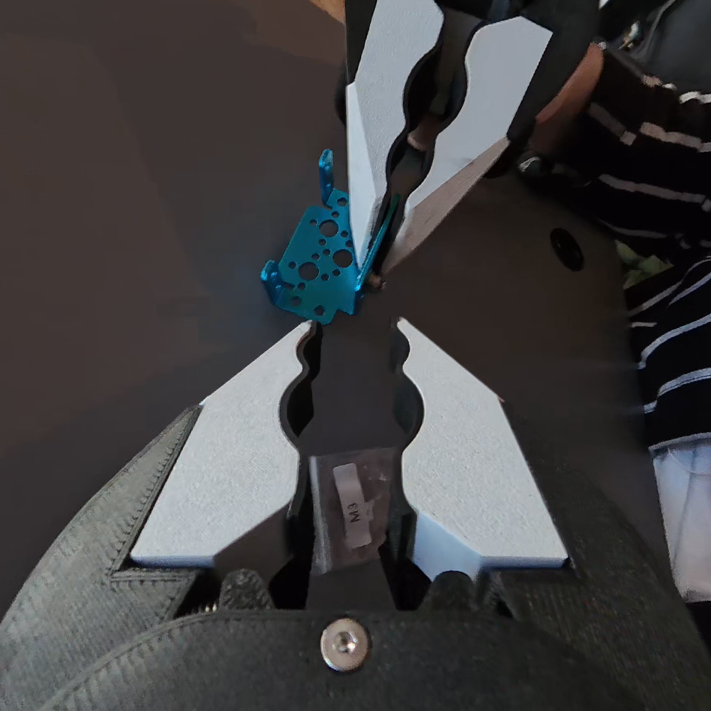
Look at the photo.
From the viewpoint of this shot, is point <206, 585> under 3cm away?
No
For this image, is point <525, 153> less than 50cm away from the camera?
Yes
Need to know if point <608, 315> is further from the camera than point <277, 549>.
Yes
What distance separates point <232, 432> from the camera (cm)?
8.7
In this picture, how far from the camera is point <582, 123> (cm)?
26.4
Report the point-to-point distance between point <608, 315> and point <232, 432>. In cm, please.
30.1
